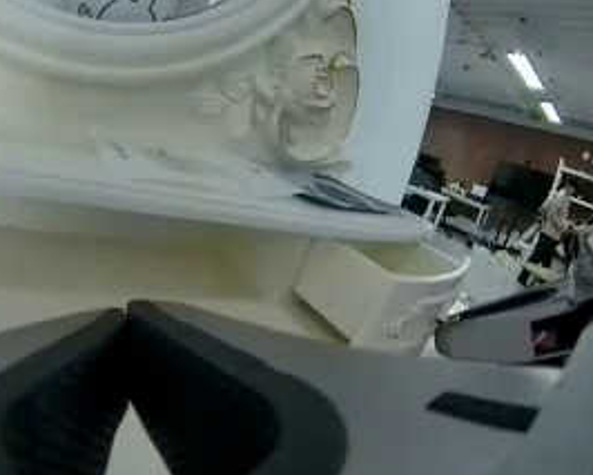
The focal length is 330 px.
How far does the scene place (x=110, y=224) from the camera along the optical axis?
0.256 meters

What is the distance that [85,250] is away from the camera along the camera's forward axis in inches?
9.16

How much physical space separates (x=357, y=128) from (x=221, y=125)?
24.5 centimetres

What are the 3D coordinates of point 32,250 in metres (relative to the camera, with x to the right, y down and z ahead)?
(-0.184, 0.022, 0.198)

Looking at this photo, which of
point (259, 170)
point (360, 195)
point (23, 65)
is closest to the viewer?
point (23, 65)

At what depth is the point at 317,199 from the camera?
0.283 m

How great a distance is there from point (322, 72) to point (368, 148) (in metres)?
0.221

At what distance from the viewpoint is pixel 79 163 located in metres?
0.155

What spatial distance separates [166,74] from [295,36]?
0.484 ft

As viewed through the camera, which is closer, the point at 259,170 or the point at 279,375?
the point at 279,375

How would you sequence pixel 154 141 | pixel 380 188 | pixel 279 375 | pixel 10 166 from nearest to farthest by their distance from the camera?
pixel 279 375, pixel 10 166, pixel 154 141, pixel 380 188

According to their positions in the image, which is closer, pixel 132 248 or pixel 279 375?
pixel 279 375

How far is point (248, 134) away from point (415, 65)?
1.246ft

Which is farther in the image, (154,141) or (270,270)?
(270,270)

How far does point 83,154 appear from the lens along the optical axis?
0.170 metres

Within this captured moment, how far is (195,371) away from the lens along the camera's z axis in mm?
77

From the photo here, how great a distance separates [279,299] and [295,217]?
99 millimetres

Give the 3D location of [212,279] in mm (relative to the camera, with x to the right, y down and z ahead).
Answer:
(-68, 38, 291)

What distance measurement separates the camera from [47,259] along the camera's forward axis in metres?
0.201

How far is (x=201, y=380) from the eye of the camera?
0.251 feet

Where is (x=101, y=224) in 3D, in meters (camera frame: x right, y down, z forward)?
(-0.157, -0.004, 0.251)

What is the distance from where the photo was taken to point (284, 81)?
1.043 ft

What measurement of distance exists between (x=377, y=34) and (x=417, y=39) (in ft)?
0.449
